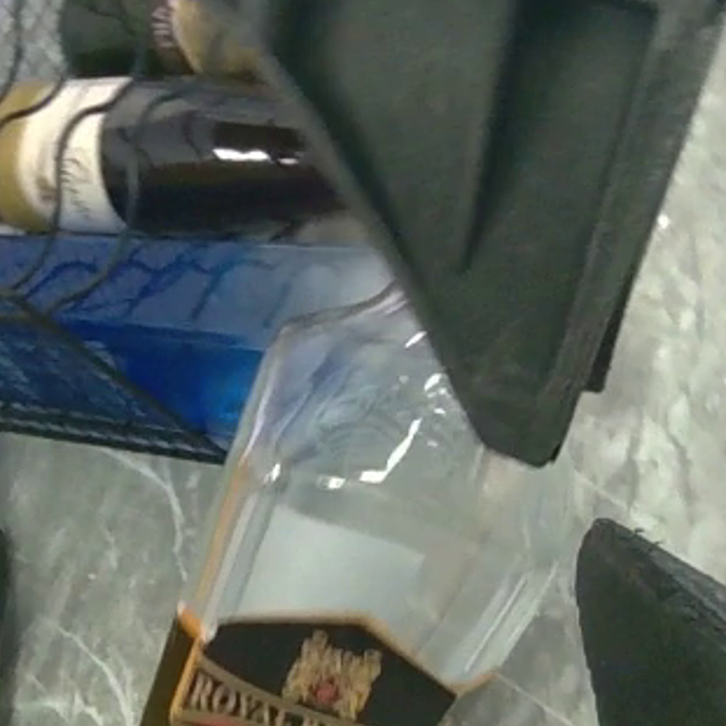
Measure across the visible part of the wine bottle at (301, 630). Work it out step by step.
Physical size ≈ 5.7 cm
Edge pixels: (190, 592), (472, 690)
Size in pixels = √((472 - 190)² + (690 - 592)²) = 299 px
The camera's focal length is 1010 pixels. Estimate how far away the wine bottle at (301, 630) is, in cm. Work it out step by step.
Depth = focal length × physical size / size in pixels = 1010 × 5.7 / 299 = 19.3 cm
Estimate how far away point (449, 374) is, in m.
0.17
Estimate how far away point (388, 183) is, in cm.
16.0
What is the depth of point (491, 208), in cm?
15.6
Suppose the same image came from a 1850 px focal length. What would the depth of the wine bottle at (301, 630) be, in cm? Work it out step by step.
Depth = focal length × physical size / size in pixels = 1850 × 5.7 / 299 = 35.3 cm
